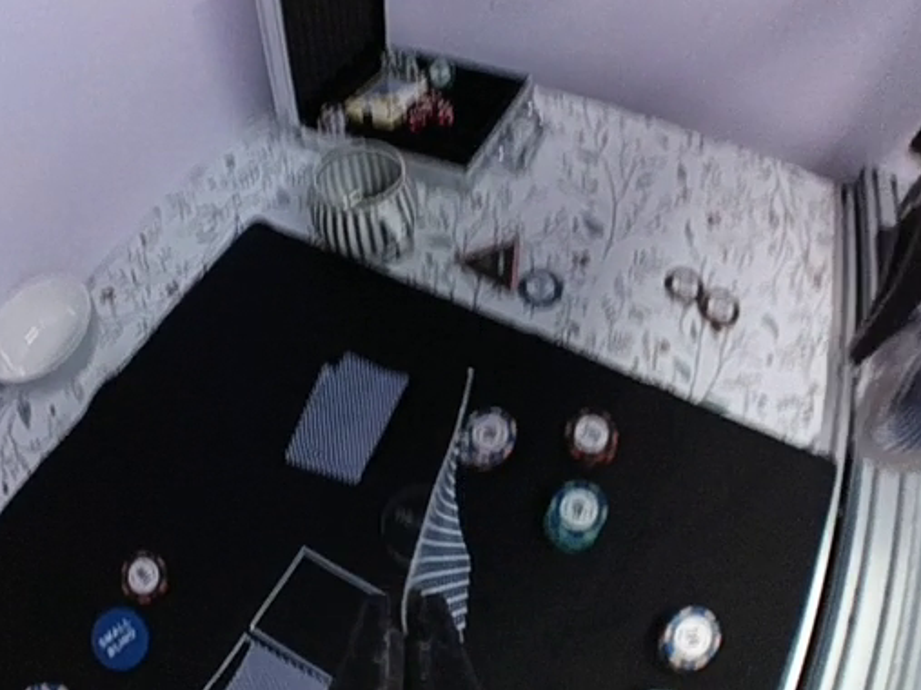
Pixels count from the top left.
Q1. Tell me how wide the ribbed metal mug is.
Options: 20.3 centimeters | 9.4 centimeters
A1. 9.4 centimeters

Q2. How far back from the lens is the ribbed metal mug?
Options: 52.3 centimeters | 101.3 centimeters
A2. 52.3 centimeters

Q3. What's the straight distance from the ribbed metal mug seen at (364, 207) over to the blue disc seen at (118, 630)?
Options: 25.3 centimeters | 39.4 centimeters
A3. 39.4 centimeters

Q4. Estimate depth: the blue disc seen at (118, 630).
Options: 108.9 centimeters | 64.2 centimeters | 37.9 centimeters | 184.6 centimeters
A4. 37.9 centimeters

